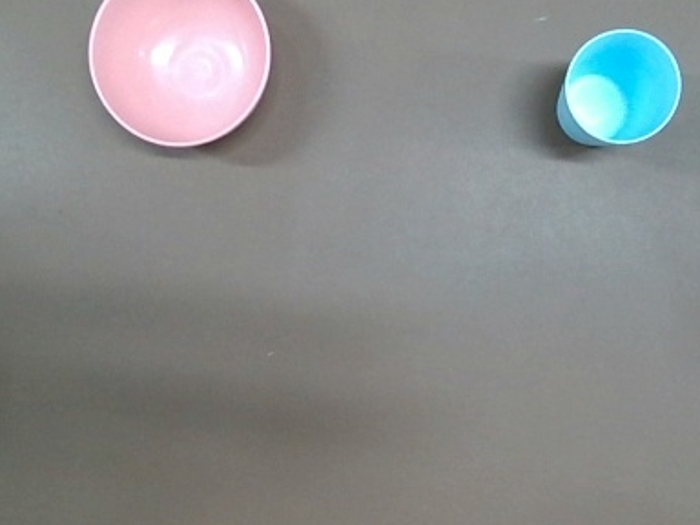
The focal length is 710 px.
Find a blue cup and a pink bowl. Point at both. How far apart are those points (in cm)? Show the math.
Blue cup: at (624, 81), depth ≈ 53.1 cm
Pink bowl: at (179, 48), depth ≈ 54.8 cm
Offset across the image ≈ 34.2 cm
Depth offset = 54.8 − 53.1 = 1.7 cm
Straight-line distance = √(offset across the image² + depth offset²) = √(34.2² + 1.7²) = 34.2 cm
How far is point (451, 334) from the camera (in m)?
0.563
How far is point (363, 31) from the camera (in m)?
0.554
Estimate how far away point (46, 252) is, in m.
0.576
